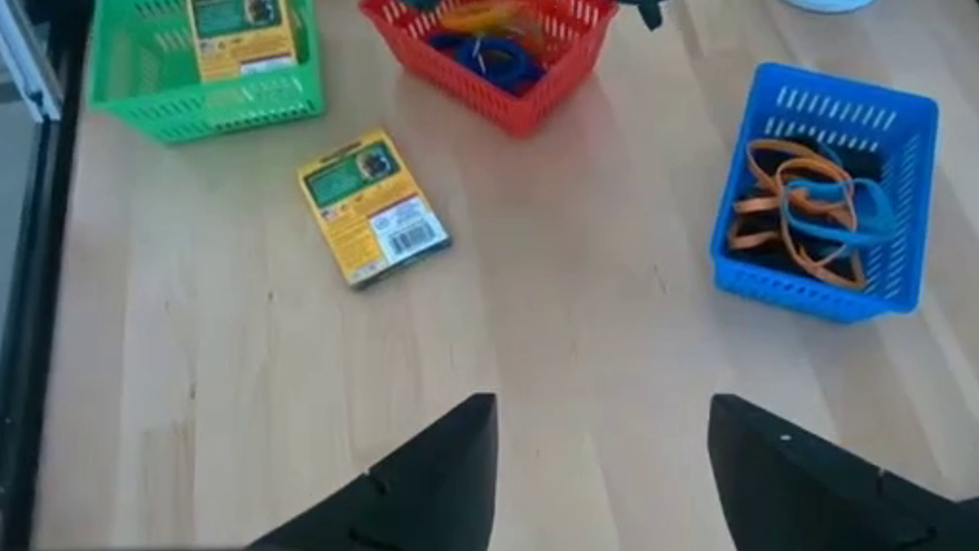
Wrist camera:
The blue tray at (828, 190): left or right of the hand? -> The lateral correction needed for the blue tray at (828, 190) is to the right.
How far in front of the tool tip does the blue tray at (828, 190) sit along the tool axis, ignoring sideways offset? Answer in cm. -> The blue tray at (828, 190) lies ahead of the gripper tips, along the gripper axis, by 28.3 cm.
